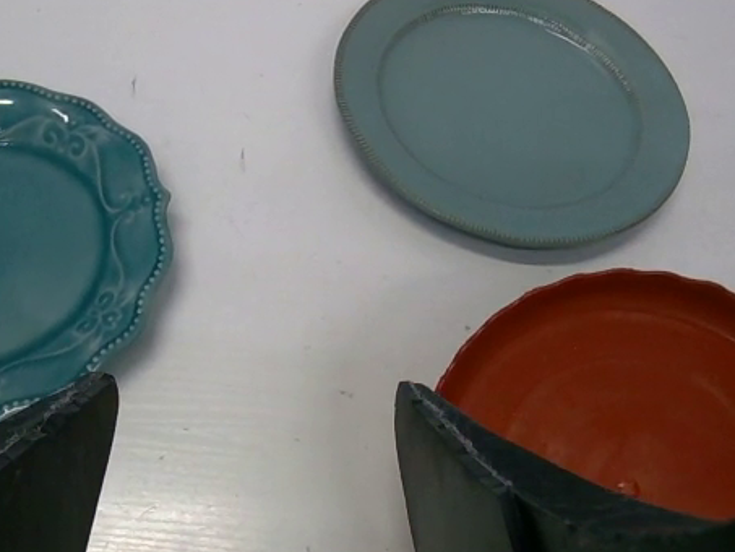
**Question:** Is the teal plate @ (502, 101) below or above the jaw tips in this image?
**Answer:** Above.

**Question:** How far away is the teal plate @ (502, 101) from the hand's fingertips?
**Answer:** 32.6 centimeters.

